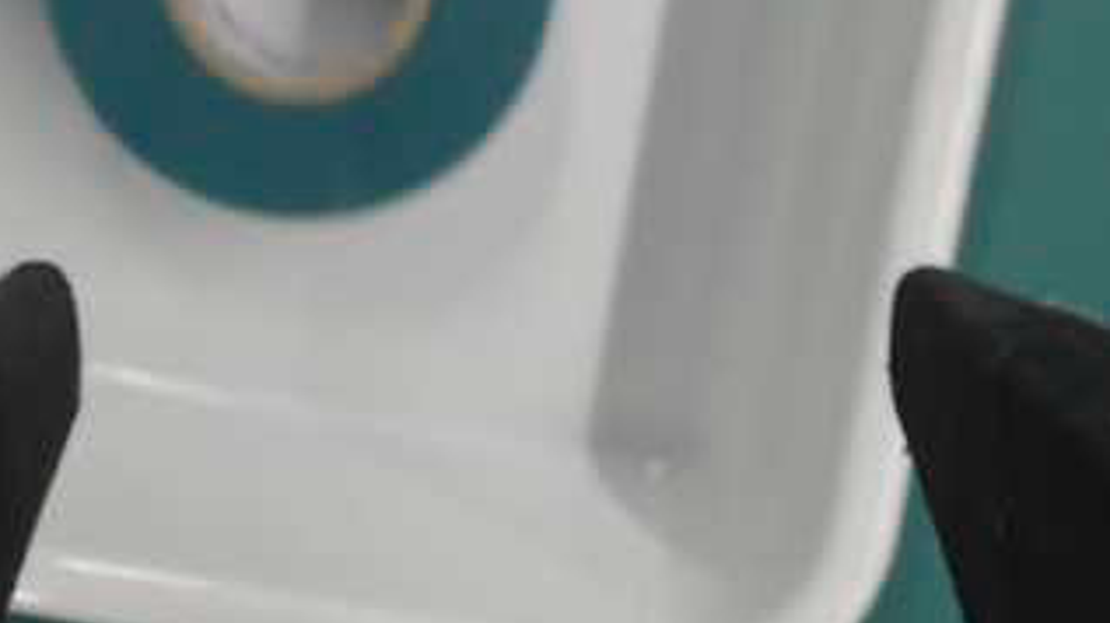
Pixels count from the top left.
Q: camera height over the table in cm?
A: 32.2 cm
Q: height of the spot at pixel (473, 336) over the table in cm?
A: 0.0 cm
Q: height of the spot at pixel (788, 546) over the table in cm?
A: 3.2 cm
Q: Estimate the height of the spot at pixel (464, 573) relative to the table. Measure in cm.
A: 2.4 cm
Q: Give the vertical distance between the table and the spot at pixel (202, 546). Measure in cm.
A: 2.9 cm
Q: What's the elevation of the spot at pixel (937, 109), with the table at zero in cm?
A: 3.9 cm
